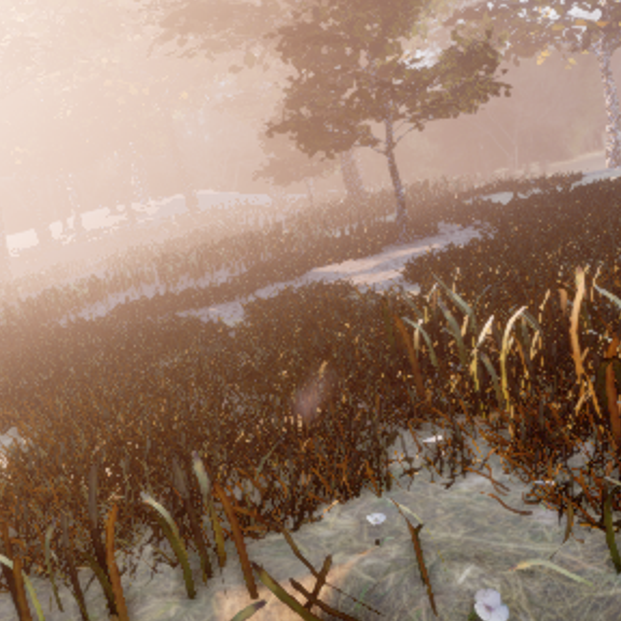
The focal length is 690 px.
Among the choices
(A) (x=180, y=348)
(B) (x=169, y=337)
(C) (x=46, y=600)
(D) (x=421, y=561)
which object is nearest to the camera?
(D) (x=421, y=561)

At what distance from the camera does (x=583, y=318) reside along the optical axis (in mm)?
8068

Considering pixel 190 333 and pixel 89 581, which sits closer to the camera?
pixel 89 581

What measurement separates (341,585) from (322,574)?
0.58 metres

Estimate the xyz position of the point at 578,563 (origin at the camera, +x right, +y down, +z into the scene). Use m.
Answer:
(1.65, 1.60, 4.90)

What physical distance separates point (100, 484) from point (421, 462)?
3.53 meters

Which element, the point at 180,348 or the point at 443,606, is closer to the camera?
the point at 443,606

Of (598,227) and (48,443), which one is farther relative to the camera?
(598,227)

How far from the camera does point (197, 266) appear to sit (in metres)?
26.8

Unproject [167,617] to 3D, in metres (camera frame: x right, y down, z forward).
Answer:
(-1.05, 2.17, 4.94)

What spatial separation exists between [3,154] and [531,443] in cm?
7157

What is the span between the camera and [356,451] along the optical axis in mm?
6895

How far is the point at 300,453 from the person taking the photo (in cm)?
702

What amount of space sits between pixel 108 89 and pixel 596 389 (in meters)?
57.7

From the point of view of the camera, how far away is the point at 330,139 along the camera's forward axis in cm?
2424

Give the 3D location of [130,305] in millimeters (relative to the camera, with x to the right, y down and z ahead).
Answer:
(-5996, -202, 21982)

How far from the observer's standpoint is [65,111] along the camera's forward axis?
212 ft

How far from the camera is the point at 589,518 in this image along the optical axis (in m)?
5.10

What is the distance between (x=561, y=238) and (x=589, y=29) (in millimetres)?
25959

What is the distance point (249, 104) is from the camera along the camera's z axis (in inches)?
2205

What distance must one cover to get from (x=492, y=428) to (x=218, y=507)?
2.71 meters

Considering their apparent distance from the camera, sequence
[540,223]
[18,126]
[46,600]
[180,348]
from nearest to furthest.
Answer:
[46,600] → [180,348] → [540,223] → [18,126]

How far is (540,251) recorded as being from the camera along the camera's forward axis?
1382 cm
